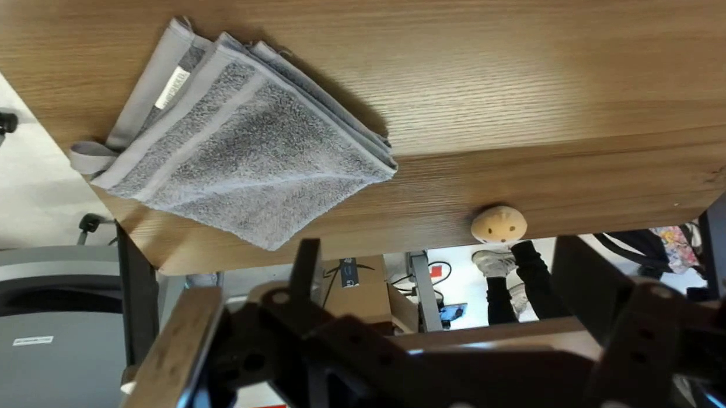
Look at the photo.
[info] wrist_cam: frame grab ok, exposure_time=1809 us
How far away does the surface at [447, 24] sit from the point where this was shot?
26.9 cm

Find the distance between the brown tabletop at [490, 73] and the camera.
30.0 cm

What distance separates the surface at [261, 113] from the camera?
29.0 cm

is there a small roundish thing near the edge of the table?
yes, there's a small tan roundish object near the edge.

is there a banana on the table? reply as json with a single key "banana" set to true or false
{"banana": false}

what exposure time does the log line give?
1809 us

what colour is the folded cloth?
gray

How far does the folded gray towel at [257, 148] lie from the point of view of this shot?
30.6 cm

